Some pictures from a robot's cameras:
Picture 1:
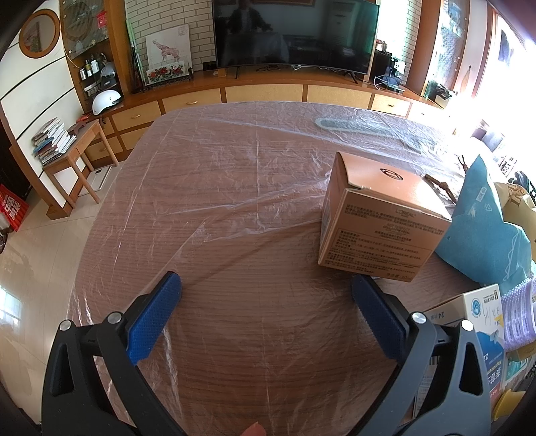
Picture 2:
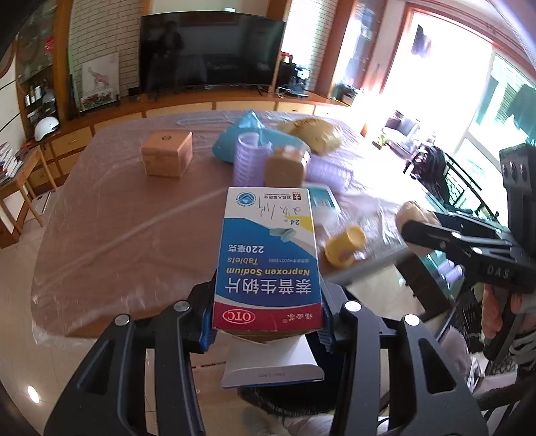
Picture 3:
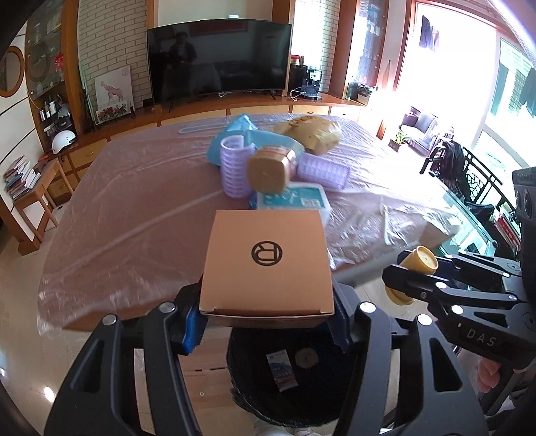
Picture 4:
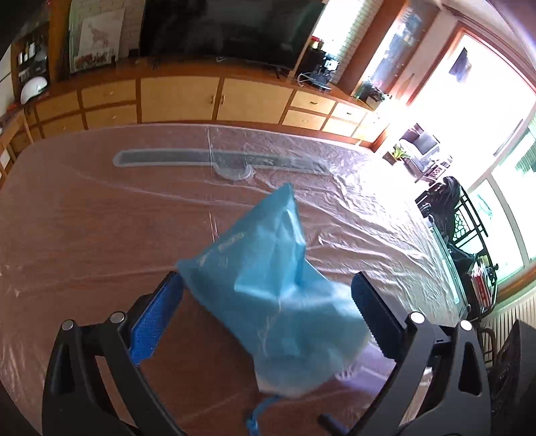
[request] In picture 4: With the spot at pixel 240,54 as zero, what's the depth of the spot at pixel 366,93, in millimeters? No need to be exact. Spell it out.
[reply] Six hundred twenty-four millimetres
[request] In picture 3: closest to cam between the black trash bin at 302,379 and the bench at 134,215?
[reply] The bench
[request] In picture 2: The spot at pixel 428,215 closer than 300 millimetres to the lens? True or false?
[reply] True
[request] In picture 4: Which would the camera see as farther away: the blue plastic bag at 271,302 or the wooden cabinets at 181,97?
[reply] The wooden cabinets
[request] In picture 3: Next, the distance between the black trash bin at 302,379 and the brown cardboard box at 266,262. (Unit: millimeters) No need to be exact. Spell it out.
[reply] Four hundred thirty-nine millimetres
